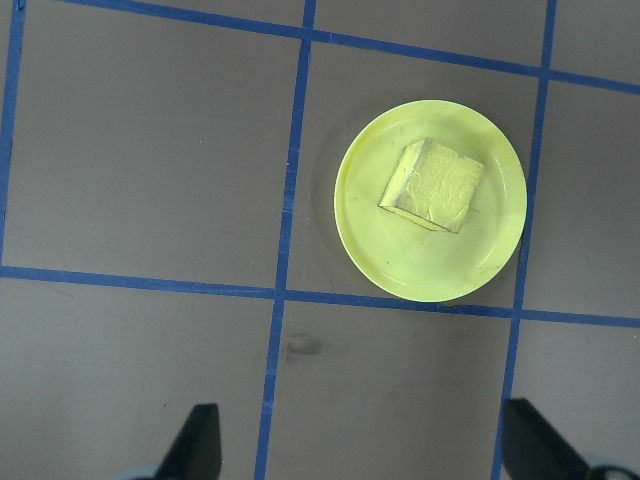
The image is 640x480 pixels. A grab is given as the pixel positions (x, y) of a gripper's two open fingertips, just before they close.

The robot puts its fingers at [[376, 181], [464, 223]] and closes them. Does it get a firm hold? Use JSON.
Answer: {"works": true}

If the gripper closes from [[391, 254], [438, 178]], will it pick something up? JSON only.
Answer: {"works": false, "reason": "finger_hits_object"}

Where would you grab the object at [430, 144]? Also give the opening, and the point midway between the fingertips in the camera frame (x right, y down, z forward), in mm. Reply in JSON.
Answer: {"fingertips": [[409, 234], [451, 143]], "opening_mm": 89, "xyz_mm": [94, -44, 407]}

